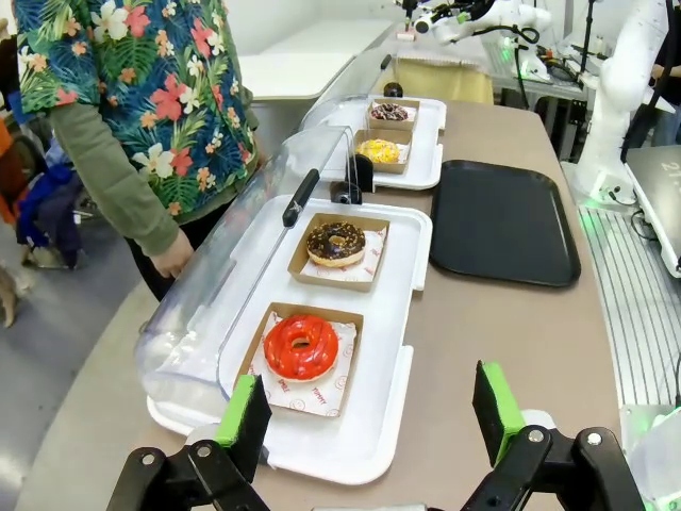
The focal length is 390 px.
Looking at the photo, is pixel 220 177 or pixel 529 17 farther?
pixel 529 17

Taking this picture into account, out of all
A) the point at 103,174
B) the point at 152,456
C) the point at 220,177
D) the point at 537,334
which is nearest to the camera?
the point at 152,456

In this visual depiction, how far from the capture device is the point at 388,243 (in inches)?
24.88

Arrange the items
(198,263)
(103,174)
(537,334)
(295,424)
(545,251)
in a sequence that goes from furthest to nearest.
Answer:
(545,251), (103,174), (537,334), (295,424), (198,263)

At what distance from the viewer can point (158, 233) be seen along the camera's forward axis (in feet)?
1.998

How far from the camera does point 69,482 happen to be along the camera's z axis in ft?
3.464

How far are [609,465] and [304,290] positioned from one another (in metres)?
0.510

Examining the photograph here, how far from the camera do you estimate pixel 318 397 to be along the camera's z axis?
44.3 centimetres

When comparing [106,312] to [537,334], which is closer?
[537,334]

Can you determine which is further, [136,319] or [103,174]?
[136,319]

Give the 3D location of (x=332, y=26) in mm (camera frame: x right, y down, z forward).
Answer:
(-56, -1611, 2310)

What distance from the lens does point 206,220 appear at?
808 mm

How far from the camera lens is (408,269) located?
0.584 meters

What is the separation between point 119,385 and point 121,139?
1.233m

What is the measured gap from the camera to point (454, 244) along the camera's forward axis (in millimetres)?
625

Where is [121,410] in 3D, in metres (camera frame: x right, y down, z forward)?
(-0.887, 0.603, 1.310)

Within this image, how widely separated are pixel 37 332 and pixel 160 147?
1762mm

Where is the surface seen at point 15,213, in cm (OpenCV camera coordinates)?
(-196.9, -29.0, 172.8)

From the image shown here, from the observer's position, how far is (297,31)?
233.4 centimetres

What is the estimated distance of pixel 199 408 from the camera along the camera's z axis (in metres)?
0.412

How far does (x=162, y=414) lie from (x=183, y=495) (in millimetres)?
380

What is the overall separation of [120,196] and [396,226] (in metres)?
0.467

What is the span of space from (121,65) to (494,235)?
698mm
